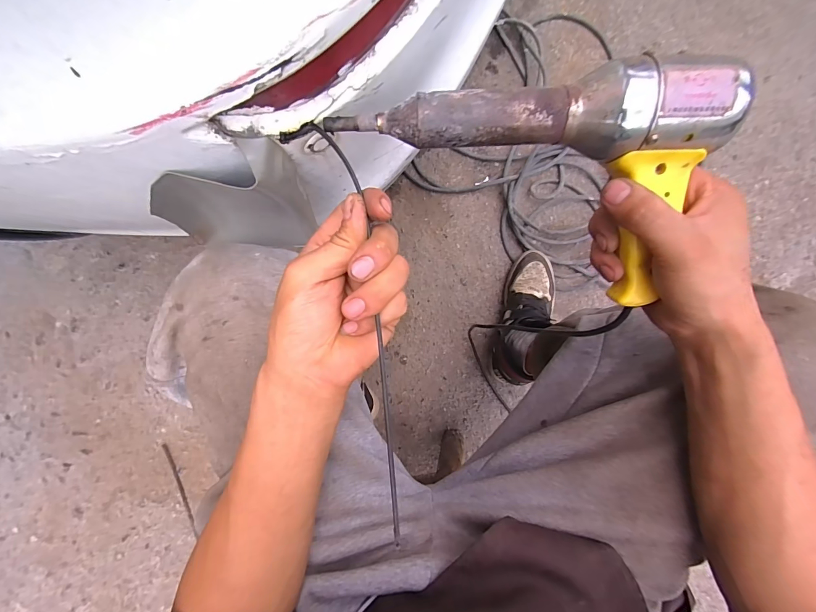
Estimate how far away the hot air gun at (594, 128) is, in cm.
22.0
